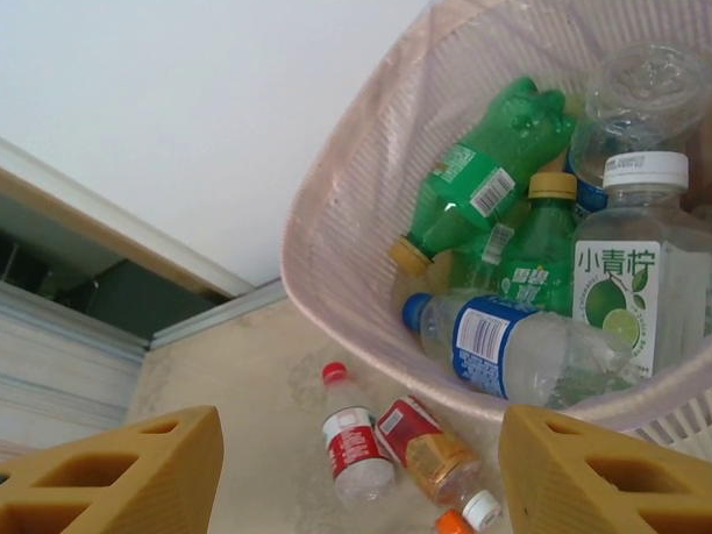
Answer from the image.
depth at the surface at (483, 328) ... 0.260 metres
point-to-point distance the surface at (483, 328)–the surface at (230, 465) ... 0.532 metres
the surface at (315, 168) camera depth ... 0.301 metres
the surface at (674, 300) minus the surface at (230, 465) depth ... -0.428 metres
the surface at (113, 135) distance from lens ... 0.627 metres
